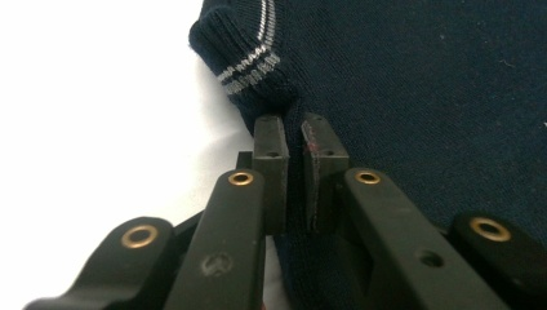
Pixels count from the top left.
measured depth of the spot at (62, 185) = 0.121m
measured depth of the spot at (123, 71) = 0.135m
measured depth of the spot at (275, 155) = 0.086m
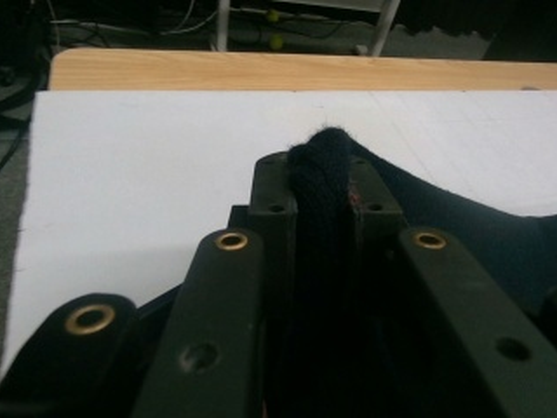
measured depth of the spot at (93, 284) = 0.195m
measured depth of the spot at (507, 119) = 0.385m
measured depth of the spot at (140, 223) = 0.223m
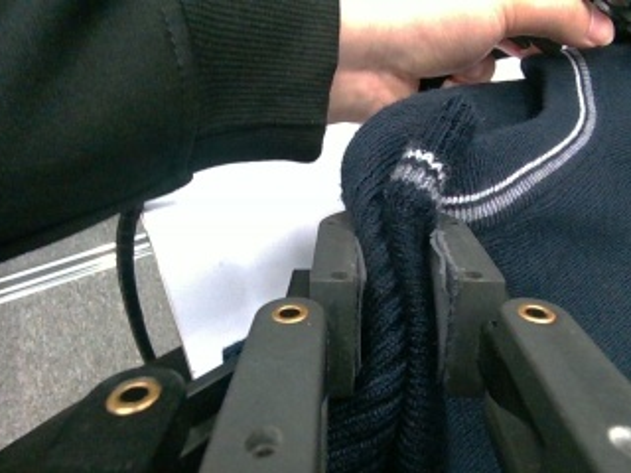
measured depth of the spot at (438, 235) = 0.093m
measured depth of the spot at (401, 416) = 0.087m
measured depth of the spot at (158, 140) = 0.142m
